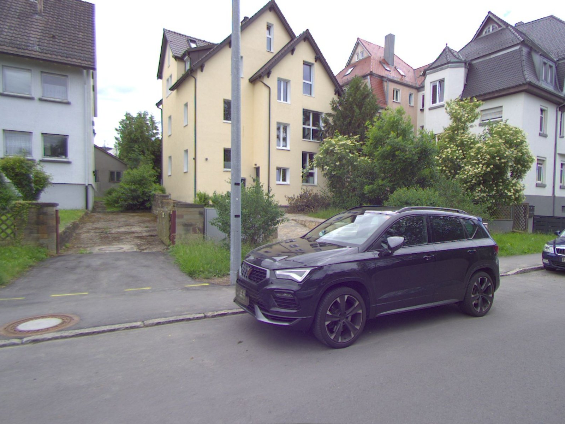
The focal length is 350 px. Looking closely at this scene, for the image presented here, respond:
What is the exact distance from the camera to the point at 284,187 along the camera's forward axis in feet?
77.1

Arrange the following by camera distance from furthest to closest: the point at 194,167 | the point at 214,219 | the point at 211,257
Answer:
the point at 194,167
the point at 214,219
the point at 211,257

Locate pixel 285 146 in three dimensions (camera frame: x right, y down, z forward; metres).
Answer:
(0.26, -4.25, 23.42)

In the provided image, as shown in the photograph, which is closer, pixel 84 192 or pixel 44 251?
pixel 44 251

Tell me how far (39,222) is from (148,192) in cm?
1028

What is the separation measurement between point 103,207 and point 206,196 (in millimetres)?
9207

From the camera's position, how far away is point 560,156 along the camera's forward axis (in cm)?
2495

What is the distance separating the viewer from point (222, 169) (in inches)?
892

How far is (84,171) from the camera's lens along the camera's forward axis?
18.3 m

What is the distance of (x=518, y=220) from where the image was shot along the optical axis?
21.2 m

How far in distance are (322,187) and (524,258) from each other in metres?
16.0

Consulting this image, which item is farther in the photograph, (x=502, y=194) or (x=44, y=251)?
(x=502, y=194)

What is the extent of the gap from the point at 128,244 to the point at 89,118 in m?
10.9

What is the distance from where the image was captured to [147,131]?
32287 mm

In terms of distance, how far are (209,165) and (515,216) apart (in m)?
19.7

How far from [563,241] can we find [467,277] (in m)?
5.83

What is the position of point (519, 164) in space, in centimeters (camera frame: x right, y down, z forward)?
(1283, -246, 1799)

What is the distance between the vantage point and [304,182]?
79.8ft

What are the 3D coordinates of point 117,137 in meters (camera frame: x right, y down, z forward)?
(-14.55, -6.35, 31.93)

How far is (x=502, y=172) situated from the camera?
18231mm

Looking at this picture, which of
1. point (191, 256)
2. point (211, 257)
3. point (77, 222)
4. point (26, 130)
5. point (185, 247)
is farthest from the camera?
point (26, 130)

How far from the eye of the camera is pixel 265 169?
22640 mm

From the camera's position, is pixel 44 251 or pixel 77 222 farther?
pixel 77 222
